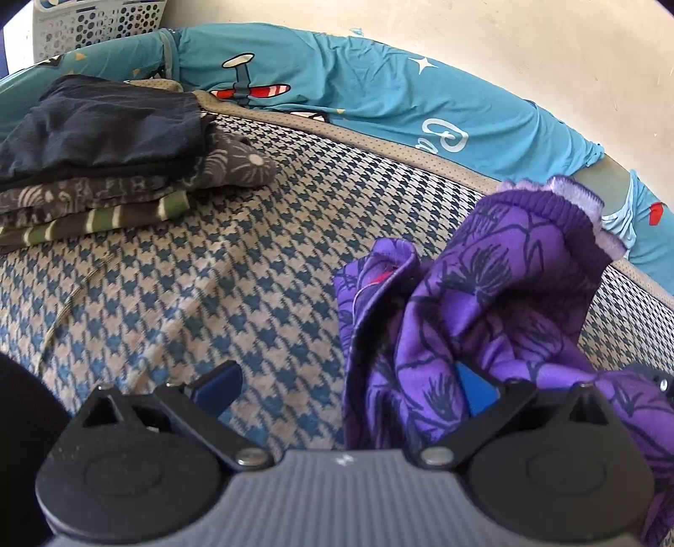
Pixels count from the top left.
From this vantage point, how far off is the point at [113, 206] (inches)?
Approx. 9.1 inches

From this vantage point, how far off is the point at [539, 241] (inches)?
Approx. 4.8 inches

From this vantage point, how far off is the point at [142, 320] (inches)?
Approx. 7.5 inches

From this vantage point, how far off is the point at [190, 221] (inches)?
Approx. 10.9 inches

From this vantage point, how far off is the point at [147, 127] (inches)?
Approx. 9.0 inches

From this vantage point, how far off is the point at [519, 55] (inches)?
Approx. 15.1 inches

How far into the scene is the point at [275, 248], counting from the camera (inches)?
Approx. 10.9 inches

